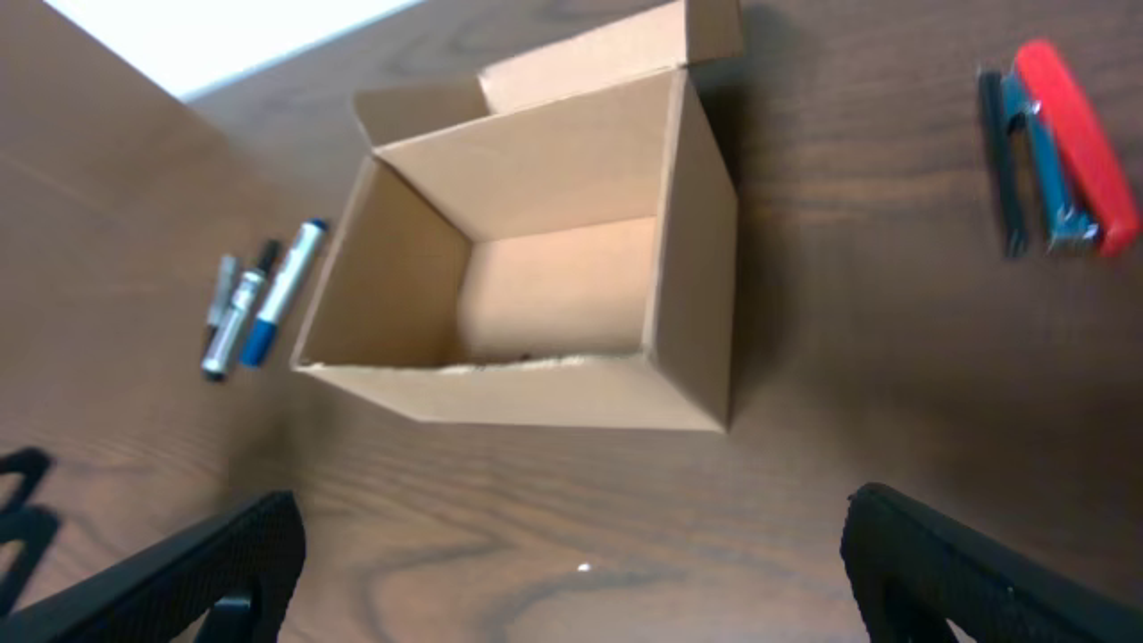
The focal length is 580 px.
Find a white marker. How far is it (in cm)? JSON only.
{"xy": [292, 274], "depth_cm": 48.6}
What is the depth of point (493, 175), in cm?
33.4
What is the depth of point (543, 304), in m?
0.354
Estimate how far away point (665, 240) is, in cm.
21.1
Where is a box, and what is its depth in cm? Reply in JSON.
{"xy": [522, 304], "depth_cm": 36.4}
